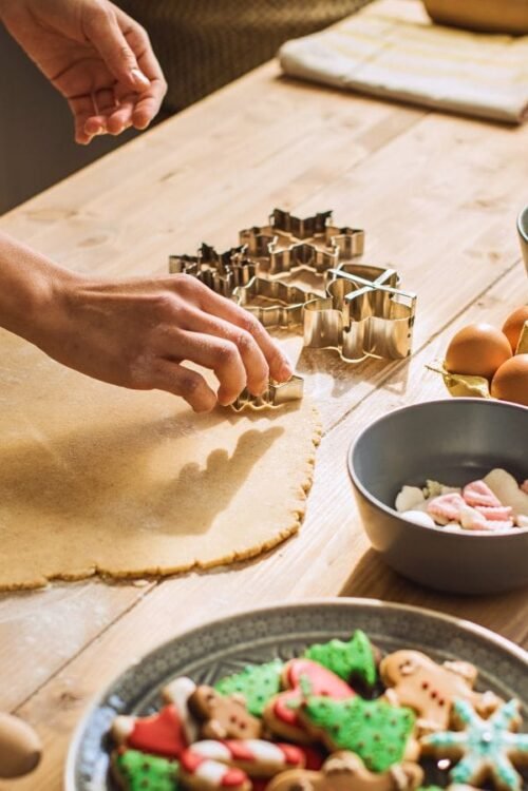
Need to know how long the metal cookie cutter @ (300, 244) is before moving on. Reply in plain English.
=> 103 mm.
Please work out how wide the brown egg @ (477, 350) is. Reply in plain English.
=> 45 mm
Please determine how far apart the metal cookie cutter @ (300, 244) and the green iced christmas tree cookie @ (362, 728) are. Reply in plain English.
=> Just about 646 mm.
